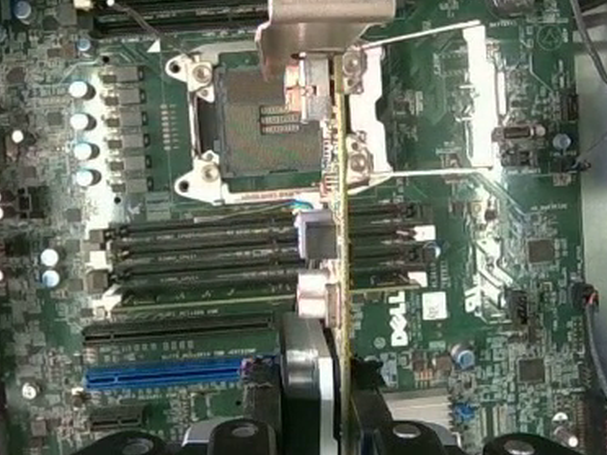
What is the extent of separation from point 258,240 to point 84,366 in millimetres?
104

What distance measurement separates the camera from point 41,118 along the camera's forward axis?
0.964 feet

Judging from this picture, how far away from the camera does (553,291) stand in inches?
12.50

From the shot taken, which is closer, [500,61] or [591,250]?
[500,61]

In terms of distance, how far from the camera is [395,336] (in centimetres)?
31.5

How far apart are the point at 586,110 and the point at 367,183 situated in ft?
0.374

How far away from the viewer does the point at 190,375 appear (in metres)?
0.307

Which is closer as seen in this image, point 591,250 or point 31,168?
point 31,168

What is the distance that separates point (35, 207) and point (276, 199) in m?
0.114

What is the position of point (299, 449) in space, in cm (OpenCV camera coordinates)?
(-0.1, 4.7, 13.8)

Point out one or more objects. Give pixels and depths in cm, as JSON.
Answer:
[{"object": "CPU socket", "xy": [239, 113], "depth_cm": 29.8}]

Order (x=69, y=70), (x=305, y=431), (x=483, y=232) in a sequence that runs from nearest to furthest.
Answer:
(x=305, y=431)
(x=69, y=70)
(x=483, y=232)

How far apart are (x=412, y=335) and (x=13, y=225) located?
197mm

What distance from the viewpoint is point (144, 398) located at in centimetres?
31.0

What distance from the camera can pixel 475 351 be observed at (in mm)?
318

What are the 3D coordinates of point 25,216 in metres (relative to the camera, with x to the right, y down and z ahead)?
(-0.128, -0.005, 0.291)

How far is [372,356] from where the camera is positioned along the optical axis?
0.315m

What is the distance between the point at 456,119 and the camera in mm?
306
